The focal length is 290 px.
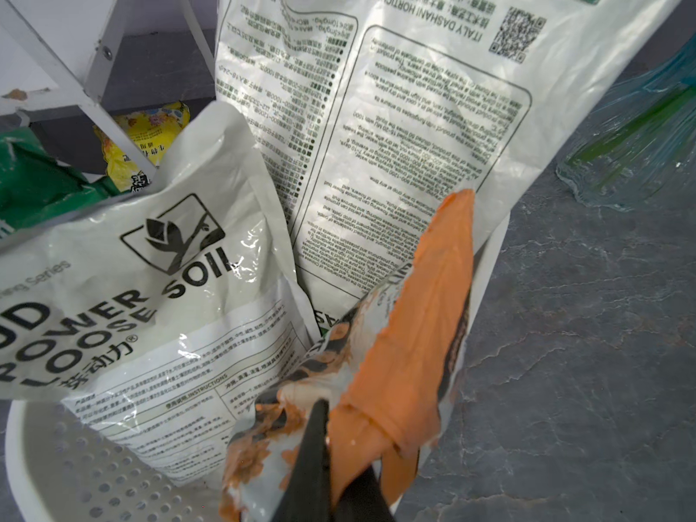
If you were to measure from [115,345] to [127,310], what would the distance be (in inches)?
0.93

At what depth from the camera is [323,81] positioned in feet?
0.457

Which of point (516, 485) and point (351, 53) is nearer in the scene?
point (351, 53)

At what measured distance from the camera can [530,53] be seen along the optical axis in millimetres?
105

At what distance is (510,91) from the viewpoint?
0.113 metres

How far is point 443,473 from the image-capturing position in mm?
230

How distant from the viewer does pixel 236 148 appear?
0.119 meters

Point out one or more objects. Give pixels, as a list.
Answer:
- orange bag [419, 325]

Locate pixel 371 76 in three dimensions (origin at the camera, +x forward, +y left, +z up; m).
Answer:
(0.130, -0.010, 0.077)

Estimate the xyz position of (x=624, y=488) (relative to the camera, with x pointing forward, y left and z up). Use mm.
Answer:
(235, -204, -157)

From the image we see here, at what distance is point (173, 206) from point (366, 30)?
0.347ft

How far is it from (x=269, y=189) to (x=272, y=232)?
0.022 m

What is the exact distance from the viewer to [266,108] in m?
0.152

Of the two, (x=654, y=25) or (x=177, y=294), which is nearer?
(x=654, y=25)

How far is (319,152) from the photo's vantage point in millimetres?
151

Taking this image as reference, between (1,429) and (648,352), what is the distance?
0.565 meters

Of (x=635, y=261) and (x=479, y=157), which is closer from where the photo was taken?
(x=479, y=157)

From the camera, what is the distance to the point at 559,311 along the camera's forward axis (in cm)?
27.6
